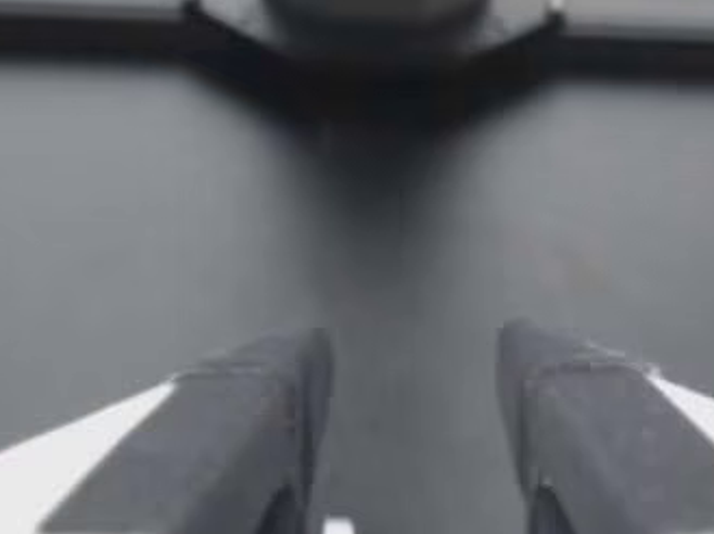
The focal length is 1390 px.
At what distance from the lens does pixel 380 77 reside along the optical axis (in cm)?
68.6

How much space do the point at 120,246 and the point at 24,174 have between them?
73mm

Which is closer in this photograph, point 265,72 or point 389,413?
point 389,413

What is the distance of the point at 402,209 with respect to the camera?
0.60 metres

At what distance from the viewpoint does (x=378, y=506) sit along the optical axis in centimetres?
46.1

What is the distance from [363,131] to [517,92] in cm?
8.6

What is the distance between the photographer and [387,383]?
0.51 meters

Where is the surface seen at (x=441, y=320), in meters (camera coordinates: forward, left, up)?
(0.542, -0.033, -0.021)

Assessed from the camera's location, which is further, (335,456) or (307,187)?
(307,187)

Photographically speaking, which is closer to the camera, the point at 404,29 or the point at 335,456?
the point at 335,456

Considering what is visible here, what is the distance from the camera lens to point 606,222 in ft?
1.96

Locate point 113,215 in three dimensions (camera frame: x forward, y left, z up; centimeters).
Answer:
(59.8, 10.3, 2.2)

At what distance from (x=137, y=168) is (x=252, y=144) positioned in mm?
55

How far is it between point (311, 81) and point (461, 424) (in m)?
0.26

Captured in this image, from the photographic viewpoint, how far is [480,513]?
459 mm

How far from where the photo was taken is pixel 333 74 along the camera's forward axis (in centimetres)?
68.5

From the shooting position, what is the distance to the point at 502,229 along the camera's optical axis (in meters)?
0.59

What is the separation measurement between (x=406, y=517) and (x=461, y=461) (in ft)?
0.11

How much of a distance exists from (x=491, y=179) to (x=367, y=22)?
0.12 m

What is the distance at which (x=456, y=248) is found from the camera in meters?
0.58

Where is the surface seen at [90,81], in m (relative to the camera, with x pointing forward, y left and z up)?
(0.695, 0.131, 0.092)
